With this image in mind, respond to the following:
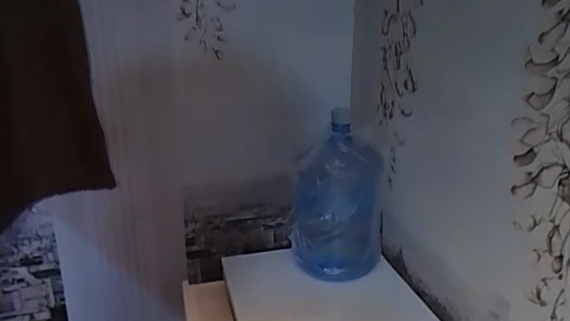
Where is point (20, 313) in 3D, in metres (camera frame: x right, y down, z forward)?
(-1.022, 0.593, 1.880)

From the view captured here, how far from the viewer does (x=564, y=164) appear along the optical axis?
0.938 m

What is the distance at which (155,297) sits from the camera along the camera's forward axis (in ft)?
6.744

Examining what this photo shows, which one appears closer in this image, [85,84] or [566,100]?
[566,100]

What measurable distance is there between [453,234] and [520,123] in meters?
0.370

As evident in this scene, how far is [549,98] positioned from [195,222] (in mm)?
1298

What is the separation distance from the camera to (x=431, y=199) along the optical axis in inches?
69.03

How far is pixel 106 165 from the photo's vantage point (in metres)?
2.346

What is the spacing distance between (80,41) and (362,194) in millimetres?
1419

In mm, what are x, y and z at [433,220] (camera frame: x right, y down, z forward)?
(430, 174, 1409)

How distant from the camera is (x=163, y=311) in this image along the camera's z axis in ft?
6.512

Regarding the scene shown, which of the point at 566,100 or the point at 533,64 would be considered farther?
the point at 533,64

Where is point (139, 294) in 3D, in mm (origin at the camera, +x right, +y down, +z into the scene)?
(-615, 568, 2060)

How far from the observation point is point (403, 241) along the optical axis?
1.464 meters

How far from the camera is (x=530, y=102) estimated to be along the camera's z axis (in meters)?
1.047

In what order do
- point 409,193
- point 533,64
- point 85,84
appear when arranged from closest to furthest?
point 533,64 < point 409,193 < point 85,84

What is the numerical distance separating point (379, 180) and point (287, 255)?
1.282ft

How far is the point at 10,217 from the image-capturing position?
6.032 ft

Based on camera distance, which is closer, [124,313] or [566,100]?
[566,100]

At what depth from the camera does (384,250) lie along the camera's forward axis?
1523mm

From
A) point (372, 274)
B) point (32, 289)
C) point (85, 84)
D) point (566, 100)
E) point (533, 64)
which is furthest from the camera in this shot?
point (85, 84)

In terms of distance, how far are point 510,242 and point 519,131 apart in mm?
240

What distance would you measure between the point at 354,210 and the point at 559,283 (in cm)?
53.1
